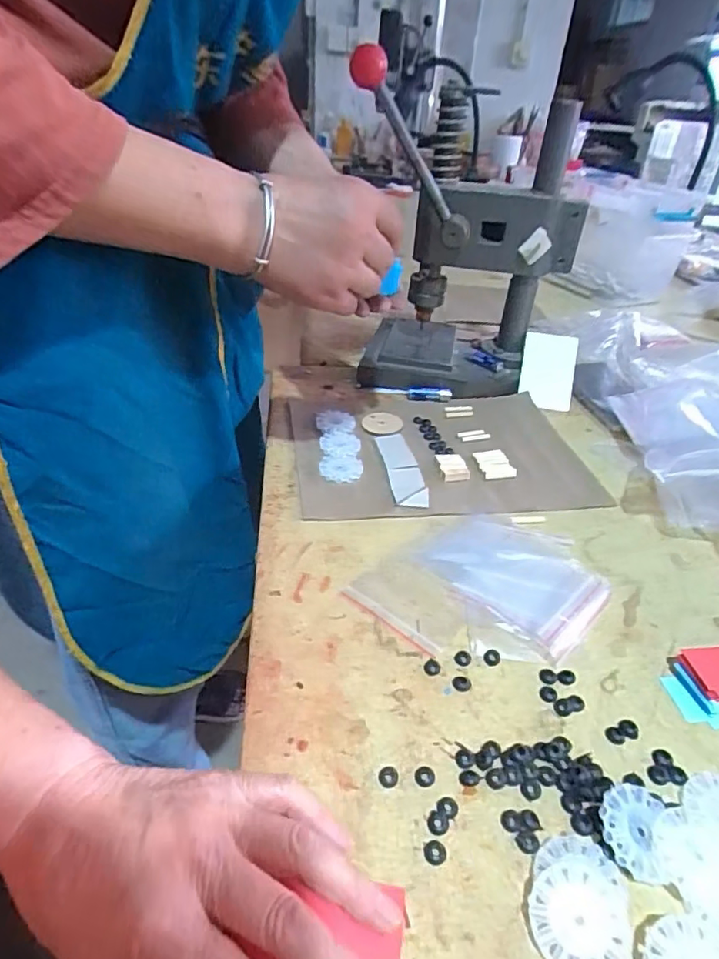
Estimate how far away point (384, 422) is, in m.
0.579
